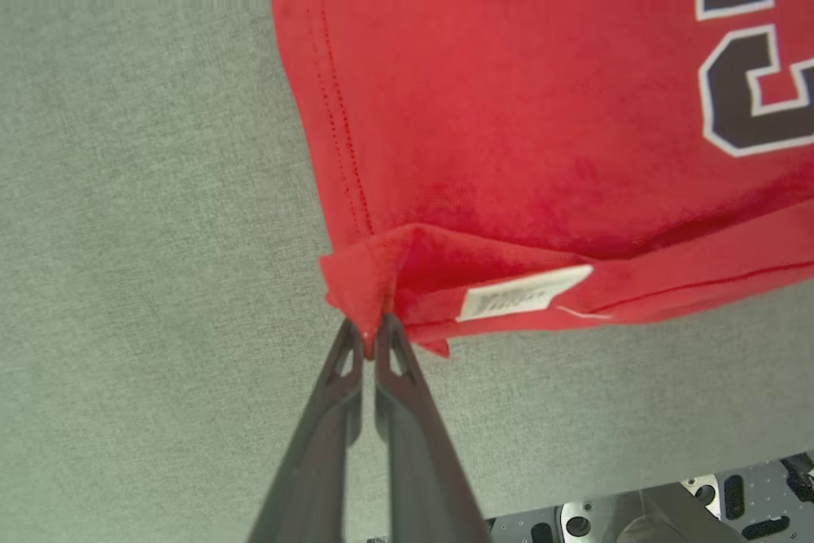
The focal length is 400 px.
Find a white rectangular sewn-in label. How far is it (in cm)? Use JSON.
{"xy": [517, 295], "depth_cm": 13.5}
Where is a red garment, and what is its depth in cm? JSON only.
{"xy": [549, 135], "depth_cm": 12.8}
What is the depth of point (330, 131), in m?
0.13
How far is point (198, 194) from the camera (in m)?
0.15
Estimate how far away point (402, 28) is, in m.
0.12
